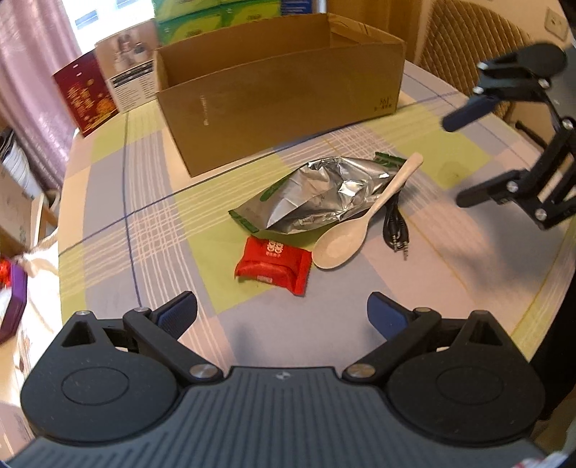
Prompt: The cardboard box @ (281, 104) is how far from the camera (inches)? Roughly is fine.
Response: 12

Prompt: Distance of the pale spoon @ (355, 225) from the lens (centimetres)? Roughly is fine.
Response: 26

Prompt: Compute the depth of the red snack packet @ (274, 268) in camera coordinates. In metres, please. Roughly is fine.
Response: 0.23

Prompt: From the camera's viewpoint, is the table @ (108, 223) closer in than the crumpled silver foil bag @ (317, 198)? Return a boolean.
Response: false

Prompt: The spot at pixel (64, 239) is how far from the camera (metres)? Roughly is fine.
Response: 0.28

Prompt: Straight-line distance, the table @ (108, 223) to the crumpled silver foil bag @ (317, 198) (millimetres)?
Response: 261

